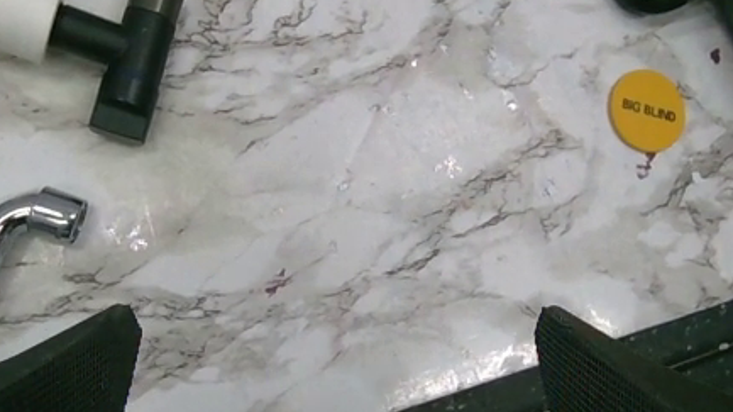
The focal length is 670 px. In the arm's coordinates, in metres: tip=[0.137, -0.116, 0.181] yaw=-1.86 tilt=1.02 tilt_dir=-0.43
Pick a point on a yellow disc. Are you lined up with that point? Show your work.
Yellow disc: pixel (644, 100)
Going straight down, the gripper lands at: (270, 324)
Error right in the picture ~ 0.207 m
Error up in the picture ~ 0.124 m
Picture right, in the arm's axes = (cos(yaw), sin(yaw)) = (cos(-1.86), sin(-1.86)) = (-0.285, -0.958)
Picture up, in the arm's axes = (-sin(yaw), cos(yaw)) = (0.958, -0.285)
Move = error right * picture right + error up * picture up = 0.207 * (-0.285, -0.958) + 0.124 * (0.958, -0.285) = (0.060, -0.234) m
Goal = tip + move = (0.137, -0.116) + (0.060, -0.234) = (0.197, -0.350) m
Length of the move = sqrt(0.060**2 + (-0.234)**2) = 0.242 m
Lined up (within 0.02 m)? 0.242 >= 0.02, so no
